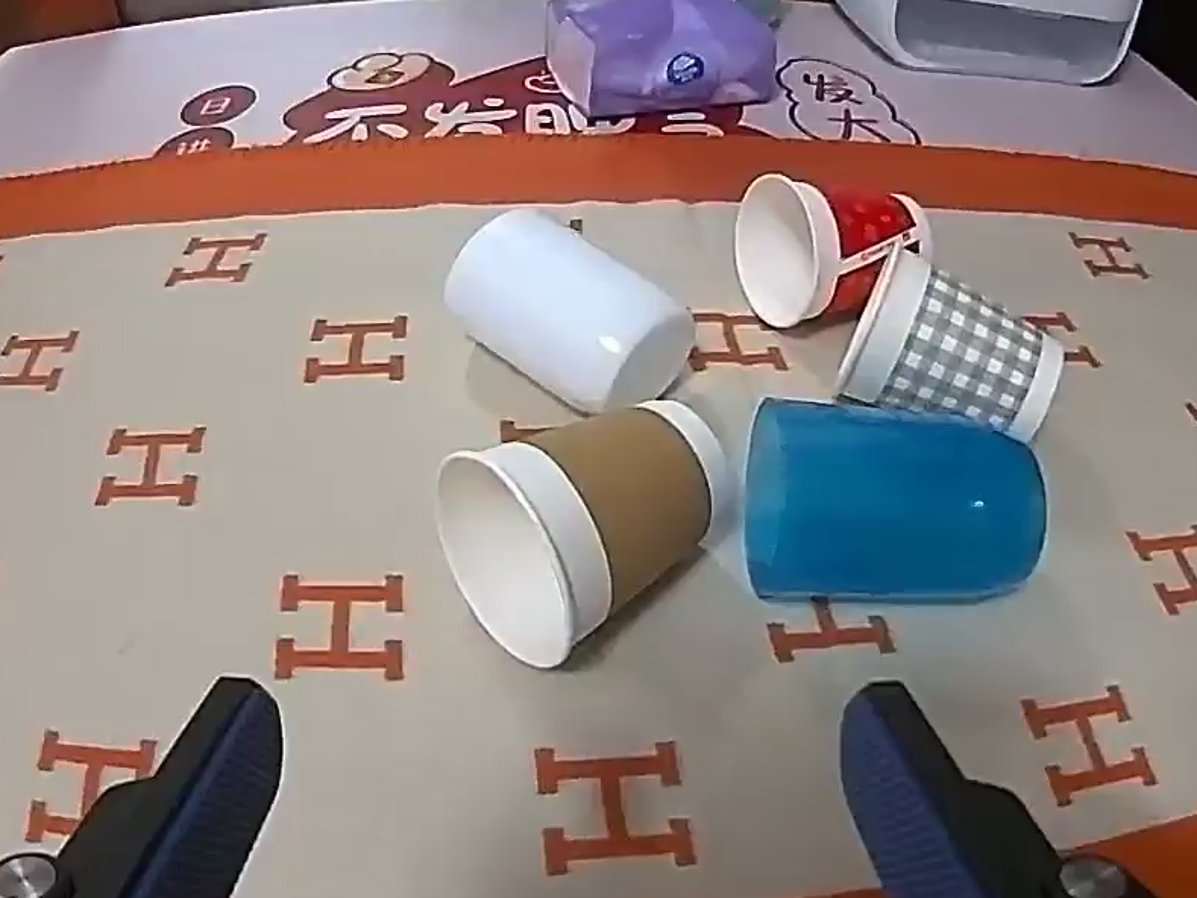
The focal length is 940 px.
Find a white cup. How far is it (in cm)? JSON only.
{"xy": [568, 310], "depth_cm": 37.8}
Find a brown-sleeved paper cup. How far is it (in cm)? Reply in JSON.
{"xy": [575, 530], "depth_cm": 28.3}
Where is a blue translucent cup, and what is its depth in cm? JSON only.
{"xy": [894, 522], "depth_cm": 30.4}
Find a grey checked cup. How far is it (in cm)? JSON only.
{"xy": [955, 355], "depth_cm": 35.8}
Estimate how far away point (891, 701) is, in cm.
11.2
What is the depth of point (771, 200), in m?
0.431
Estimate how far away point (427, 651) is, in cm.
32.1
